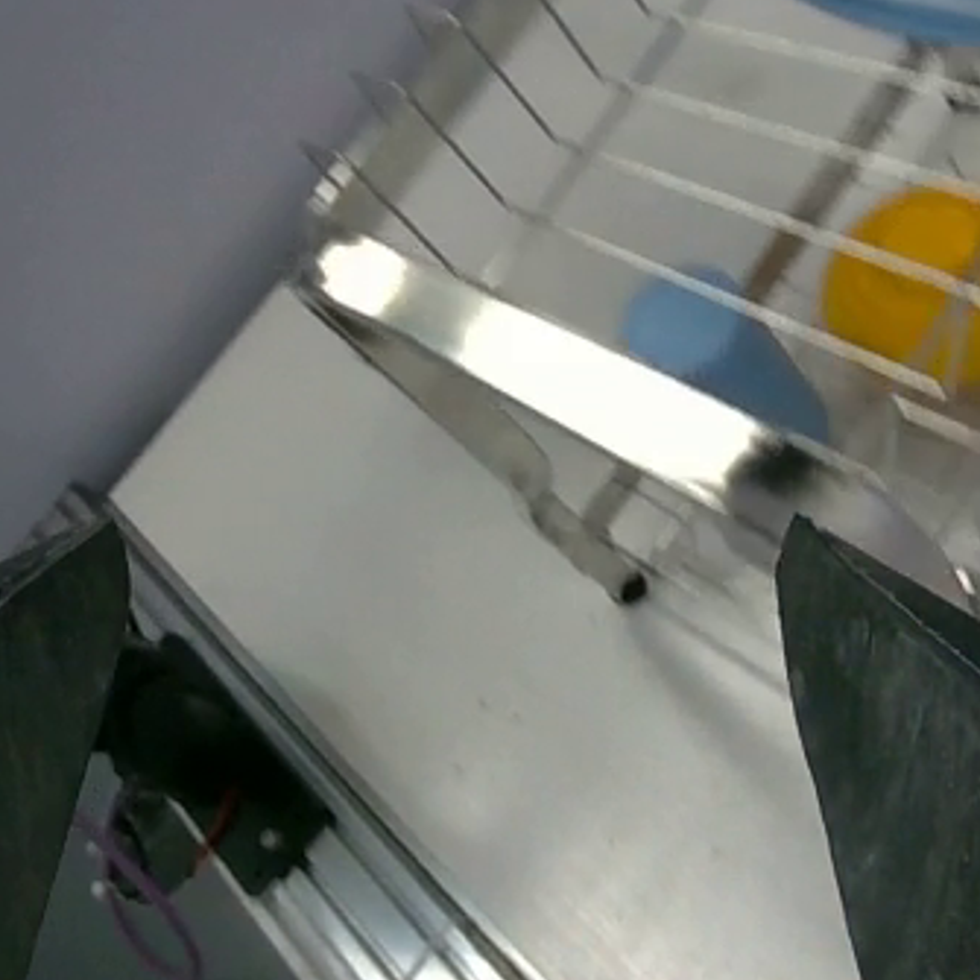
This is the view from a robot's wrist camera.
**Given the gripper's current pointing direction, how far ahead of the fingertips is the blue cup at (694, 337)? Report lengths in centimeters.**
around 27.7 cm

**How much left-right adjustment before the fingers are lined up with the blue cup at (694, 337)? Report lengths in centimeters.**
right: 9.6 cm

